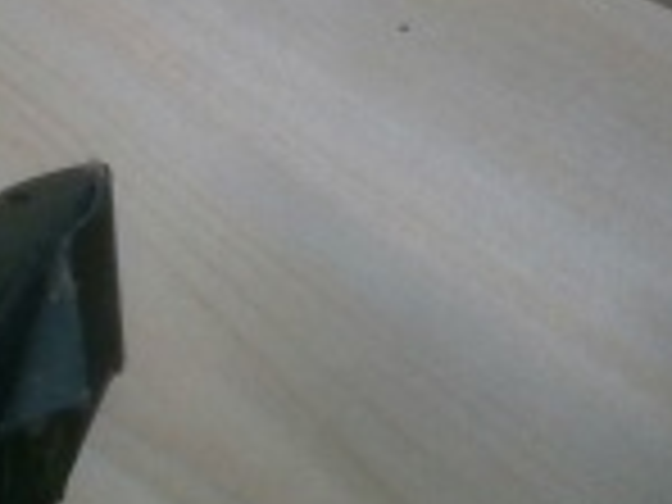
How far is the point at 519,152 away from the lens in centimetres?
13.7

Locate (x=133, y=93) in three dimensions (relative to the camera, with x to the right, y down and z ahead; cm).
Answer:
(-3.1, -2.5, 15.1)

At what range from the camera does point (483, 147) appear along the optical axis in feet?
0.45

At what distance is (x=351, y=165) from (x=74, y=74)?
48 millimetres

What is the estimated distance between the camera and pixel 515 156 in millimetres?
137

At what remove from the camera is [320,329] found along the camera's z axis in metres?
0.13

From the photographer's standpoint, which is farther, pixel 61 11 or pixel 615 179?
pixel 61 11

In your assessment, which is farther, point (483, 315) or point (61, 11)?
point (61, 11)

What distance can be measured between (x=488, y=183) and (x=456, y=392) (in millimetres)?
29

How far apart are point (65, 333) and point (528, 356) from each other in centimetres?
6.5

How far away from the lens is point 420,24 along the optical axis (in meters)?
0.15

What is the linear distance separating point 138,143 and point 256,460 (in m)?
0.05

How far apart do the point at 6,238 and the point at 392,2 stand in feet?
0.28

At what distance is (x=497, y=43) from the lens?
143 millimetres

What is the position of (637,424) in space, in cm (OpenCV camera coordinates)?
(3.7, 2.1, 12.3)

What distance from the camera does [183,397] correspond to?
0.440ft

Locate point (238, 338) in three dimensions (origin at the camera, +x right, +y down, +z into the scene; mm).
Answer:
(-13, 11, 135)

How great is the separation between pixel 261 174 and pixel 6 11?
0.06 meters

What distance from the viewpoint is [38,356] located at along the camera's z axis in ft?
0.25

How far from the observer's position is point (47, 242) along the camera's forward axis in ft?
0.27
